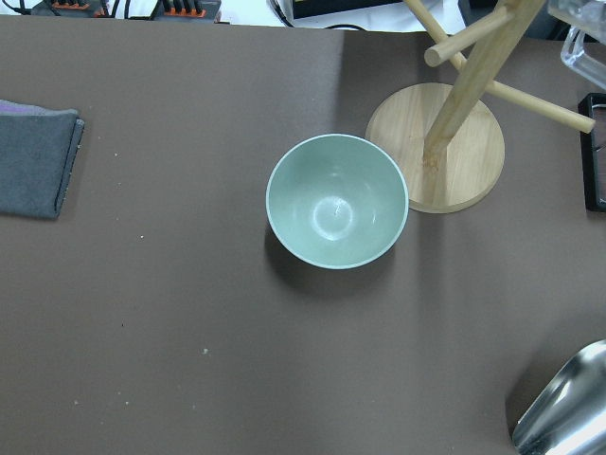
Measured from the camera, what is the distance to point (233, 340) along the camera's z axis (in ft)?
1.439

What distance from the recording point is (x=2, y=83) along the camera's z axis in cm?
52.2

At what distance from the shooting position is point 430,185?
46.5cm

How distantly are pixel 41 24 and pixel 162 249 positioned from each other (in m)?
0.338

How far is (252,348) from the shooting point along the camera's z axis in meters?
0.436

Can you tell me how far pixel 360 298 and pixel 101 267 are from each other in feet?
0.894

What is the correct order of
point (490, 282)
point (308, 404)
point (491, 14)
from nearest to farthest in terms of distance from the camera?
point (491, 14) < point (308, 404) < point (490, 282)

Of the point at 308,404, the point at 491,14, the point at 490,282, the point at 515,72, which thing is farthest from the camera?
the point at 515,72

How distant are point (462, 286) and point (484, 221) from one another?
7.5 centimetres

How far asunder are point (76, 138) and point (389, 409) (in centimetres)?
44.3

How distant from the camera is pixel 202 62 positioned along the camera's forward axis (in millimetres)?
524

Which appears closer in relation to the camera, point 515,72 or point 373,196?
point 373,196

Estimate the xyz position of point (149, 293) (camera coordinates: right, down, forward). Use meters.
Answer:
(-0.160, 0.070, 0.453)

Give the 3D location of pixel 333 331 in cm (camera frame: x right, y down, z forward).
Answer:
(3.0, 10.5, 43.9)

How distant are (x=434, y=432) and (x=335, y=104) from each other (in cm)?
35.8

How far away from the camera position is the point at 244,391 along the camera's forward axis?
42.6cm

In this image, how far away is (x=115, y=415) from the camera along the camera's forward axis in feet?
1.387

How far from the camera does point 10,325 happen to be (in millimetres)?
448

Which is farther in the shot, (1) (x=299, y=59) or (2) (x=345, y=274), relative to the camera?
(1) (x=299, y=59)

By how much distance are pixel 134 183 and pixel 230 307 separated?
0.176 meters

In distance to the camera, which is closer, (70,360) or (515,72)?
(70,360)

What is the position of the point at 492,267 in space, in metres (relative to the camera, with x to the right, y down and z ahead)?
(0.195, 0.043, 0.452)

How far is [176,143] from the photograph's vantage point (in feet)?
1.629
